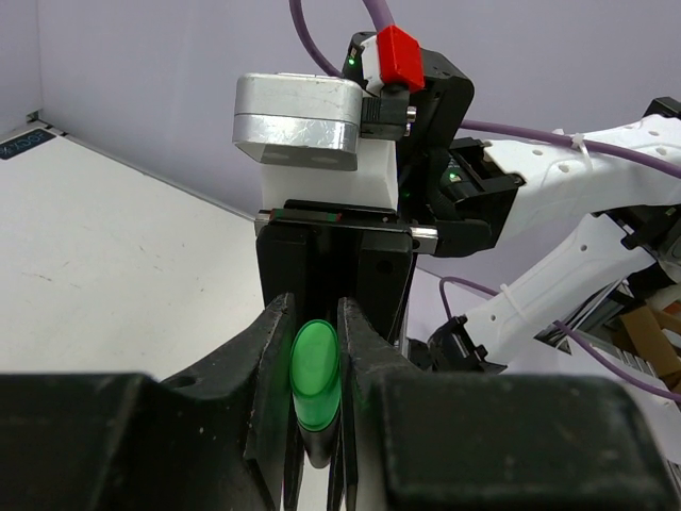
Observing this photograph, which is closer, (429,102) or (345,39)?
(429,102)

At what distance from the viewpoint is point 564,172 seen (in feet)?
0.969

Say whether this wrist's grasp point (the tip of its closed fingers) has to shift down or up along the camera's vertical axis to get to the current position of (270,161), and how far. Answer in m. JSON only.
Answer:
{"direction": "up", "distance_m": 0.052}

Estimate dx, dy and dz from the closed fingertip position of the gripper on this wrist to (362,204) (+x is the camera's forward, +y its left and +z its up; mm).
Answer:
(32, -18, 40)

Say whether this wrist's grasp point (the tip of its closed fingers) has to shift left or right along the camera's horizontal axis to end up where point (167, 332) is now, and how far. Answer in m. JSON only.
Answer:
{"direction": "left", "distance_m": 0.200}

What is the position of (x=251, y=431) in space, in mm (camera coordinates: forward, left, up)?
(65, 13, -27)

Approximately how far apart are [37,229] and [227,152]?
12.56 inches

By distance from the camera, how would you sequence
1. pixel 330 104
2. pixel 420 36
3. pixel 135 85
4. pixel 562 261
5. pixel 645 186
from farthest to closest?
pixel 135 85 > pixel 420 36 > pixel 562 261 > pixel 645 186 > pixel 330 104

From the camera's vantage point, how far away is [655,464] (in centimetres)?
3.2

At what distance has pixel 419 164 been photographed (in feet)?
0.839

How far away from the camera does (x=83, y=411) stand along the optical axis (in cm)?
3.3

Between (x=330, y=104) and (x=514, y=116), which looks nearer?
(x=330, y=104)

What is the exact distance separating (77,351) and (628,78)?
30.35 inches

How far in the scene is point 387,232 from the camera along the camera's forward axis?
0.171 metres

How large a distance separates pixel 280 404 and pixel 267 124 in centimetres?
8.6

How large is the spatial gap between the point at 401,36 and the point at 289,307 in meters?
0.101

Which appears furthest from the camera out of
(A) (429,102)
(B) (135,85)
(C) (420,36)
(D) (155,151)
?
(D) (155,151)

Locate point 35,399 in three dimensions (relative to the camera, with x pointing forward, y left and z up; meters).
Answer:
(0.033, 0.024, -0.011)

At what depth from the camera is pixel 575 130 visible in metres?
0.607

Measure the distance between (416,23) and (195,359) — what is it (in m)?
0.531

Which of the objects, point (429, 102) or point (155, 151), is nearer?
point (429, 102)

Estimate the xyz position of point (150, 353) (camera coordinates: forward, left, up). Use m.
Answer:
(0.490, 0.215, -0.111)

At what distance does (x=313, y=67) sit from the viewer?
0.637 metres

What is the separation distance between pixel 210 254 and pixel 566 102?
567 mm

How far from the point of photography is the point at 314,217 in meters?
0.177

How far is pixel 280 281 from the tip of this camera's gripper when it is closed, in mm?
32

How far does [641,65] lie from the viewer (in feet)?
1.792
